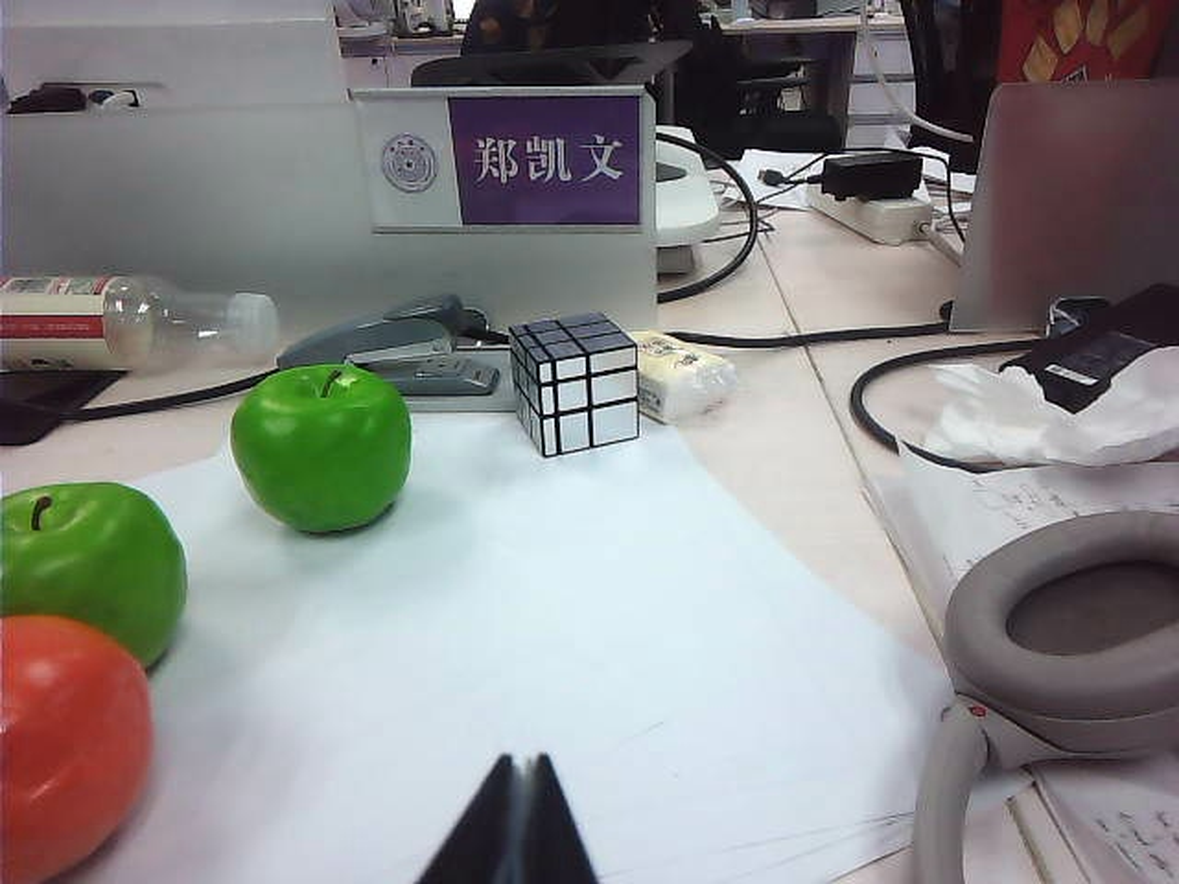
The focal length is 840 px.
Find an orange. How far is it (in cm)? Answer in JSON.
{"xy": [65, 746], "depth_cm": 22.5}
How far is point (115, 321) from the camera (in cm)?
55.1
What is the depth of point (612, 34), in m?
2.579
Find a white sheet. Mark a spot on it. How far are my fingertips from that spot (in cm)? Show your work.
Where the fingertips would meet: at (521, 765), depth ~ 9.6 cm
White sheet: at (553, 625), depth ~ 34.2 cm
Ahead = object depth - fingertip depth = 34.2 - 9.6 = 24.6 cm
Right of the fingertips ~ -1.0 cm
Down from the fingertips ~ 3.9 cm
Distance = sqrt(ahead**2 + right**2 + down**2) = sqrt(24.6**2 + (-1.0)**2 + 3.9**2) = 24.9 cm
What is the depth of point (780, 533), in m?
0.392
